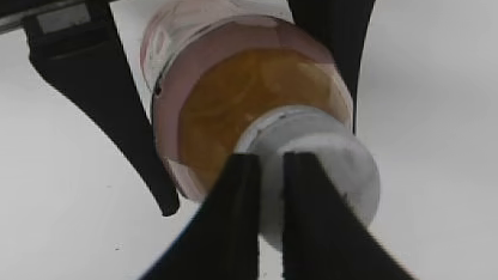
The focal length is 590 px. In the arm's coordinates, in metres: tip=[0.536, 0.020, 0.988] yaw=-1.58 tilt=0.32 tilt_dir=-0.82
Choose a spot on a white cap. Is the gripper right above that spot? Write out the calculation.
White cap: at (347, 165)
Spot straight below the gripper: (177, 47)
Gap right in the picture ≈ 0.014 m
Gap up in the picture ≈ 0.009 m, ignoring height (the point only appears below the landing spot because of the viewpoint)
Picture right, in the arm's axes = (cos(yaw), sin(yaw)) = (cos(-1.58), sin(-1.58)) = (-0.009, -1.000)
Picture up, in the arm's axes = (-sin(yaw), cos(yaw)) = (1.000, -0.009)
Move = gap right * picture right + gap up * picture up = 0.014 * (-0.009, -1.000) + 0.009 * (1.000, -0.009) = (0.009, -0.014) m
Target = tip + move = (0.536, 0.020) + (0.009, -0.014) = (0.545, 0.006) m
Distance to move = sqrt(0.009^2 + (-0.014)^2) = 0.017 m
Lined up (within 0.02 m)? 0.017 < 0.02, so yes
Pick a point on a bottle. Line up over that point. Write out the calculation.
Bottle: at (242, 92)
Spot straight below the gripper: (177, 47)
Gap right in the picture ≈ 0.000 m
Gap up in the picture ≈ 0.016 m, ignoring height (the point only appears below the landing spot because of the viewpoint)
Picture right, in the arm's axes = (cos(yaw), sin(yaw)) = (cos(-1.58), sin(-1.58)) = (-0.009, -1.000)
Picture up, in the arm's axes = (-sin(yaw), cos(yaw)) = (1.000, -0.009)
Move = gap right * picture right + gap up * picture up = 0.000 * (-0.009, -1.000) + 0.016 * (1.000, -0.009) = (0.016, 0.000) m
Target = tip + move = (0.536, 0.020) + (0.016, 0.000) = (0.552, 0.020) m
Distance to move = sqrt(0.016^2 + 0.000^2) = 0.016 m
Lined up to begin with (within 0.02 m)? 0.016 < 0.02, so yes
